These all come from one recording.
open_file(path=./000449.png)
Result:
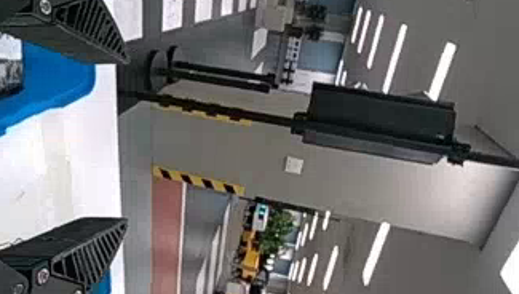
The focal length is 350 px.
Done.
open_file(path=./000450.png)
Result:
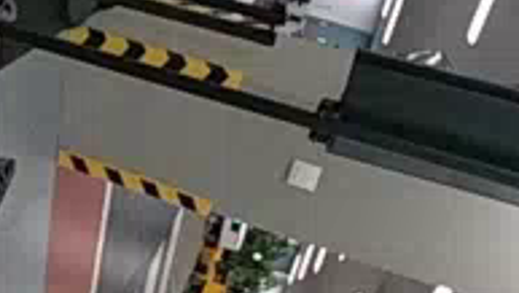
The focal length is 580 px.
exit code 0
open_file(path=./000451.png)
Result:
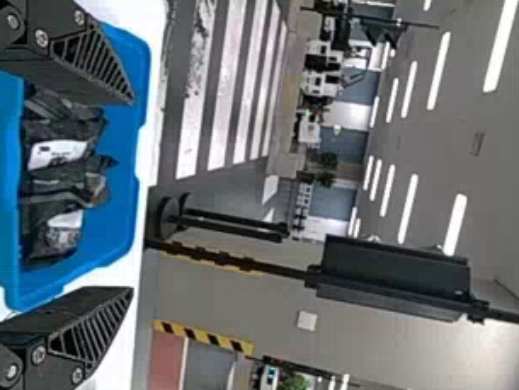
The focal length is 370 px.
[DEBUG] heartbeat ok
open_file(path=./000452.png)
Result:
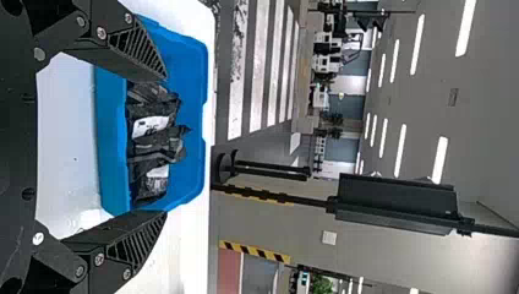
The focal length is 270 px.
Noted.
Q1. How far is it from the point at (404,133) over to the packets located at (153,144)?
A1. 6.52m

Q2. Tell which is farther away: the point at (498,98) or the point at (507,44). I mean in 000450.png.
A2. the point at (507,44)

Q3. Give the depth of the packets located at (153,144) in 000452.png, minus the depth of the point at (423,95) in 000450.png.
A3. -1.24m

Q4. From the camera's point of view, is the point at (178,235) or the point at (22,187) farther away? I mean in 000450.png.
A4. the point at (178,235)

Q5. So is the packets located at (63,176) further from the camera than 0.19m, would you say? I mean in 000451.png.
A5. yes

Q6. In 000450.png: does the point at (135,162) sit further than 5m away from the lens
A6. no

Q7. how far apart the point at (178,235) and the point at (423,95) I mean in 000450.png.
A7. 6.46m

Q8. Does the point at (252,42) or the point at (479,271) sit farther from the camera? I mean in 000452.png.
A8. the point at (252,42)

